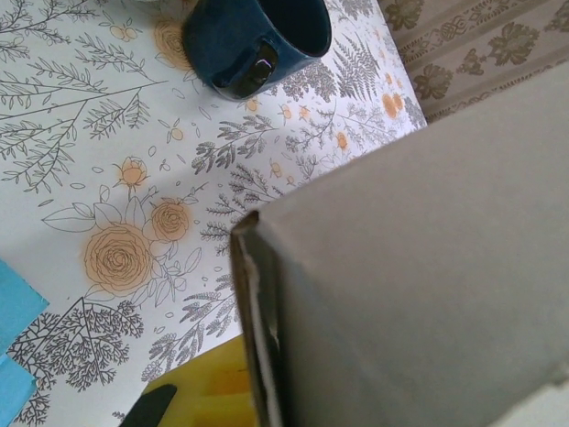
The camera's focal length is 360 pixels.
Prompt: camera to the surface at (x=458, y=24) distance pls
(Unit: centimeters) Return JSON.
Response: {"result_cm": 61.1}

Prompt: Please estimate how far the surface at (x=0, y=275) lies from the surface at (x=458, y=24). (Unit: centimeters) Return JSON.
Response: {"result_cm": 71.8}

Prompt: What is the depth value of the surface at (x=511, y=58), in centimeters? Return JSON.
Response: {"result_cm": 58.7}

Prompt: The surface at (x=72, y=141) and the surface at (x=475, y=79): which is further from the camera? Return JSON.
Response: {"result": "surface at (x=475, y=79)"}

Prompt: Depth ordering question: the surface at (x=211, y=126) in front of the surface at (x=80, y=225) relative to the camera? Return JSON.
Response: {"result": false}

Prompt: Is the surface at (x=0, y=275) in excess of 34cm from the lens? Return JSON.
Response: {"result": false}

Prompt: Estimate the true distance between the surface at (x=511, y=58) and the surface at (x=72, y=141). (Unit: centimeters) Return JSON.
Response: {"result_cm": 66.9}

